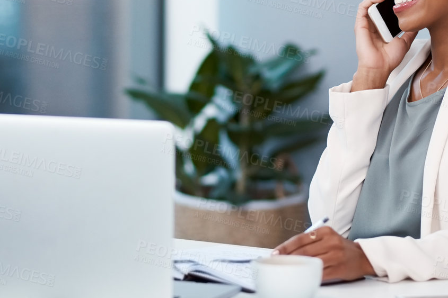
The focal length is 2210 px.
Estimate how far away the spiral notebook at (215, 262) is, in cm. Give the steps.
Opposite edges: (175, 243), (266, 254)
Physical span ≈ 11.8 cm
Span in pixels = sqrt((266 - 175)^2 + (254 - 243)^2) = 92 px
Distance = focal length * physical span / span in pixels = 2210 * 11.8 / 92 = 283.5 cm
